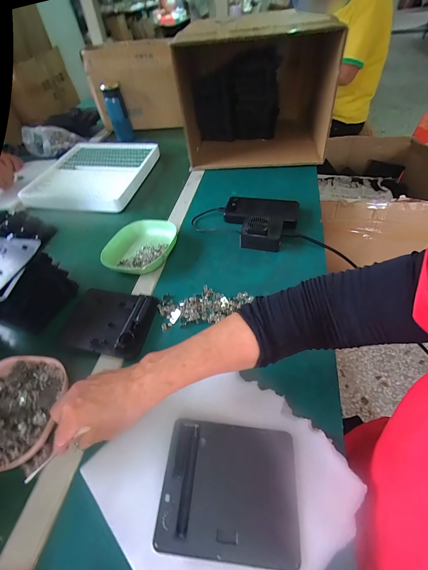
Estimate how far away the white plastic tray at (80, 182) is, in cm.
77.7
